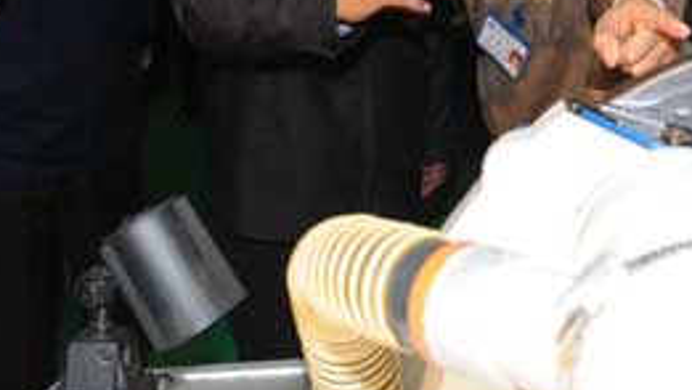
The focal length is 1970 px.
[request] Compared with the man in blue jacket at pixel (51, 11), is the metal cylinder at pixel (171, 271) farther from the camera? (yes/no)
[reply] No
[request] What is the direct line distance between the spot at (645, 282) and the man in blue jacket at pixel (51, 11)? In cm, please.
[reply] About 153 cm
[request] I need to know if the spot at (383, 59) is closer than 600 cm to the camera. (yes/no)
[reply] Yes
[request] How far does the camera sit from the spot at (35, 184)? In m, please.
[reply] About 2.85 m
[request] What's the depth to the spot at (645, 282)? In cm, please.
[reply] About 144 cm
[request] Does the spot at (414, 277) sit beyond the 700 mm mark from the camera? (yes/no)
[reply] Yes
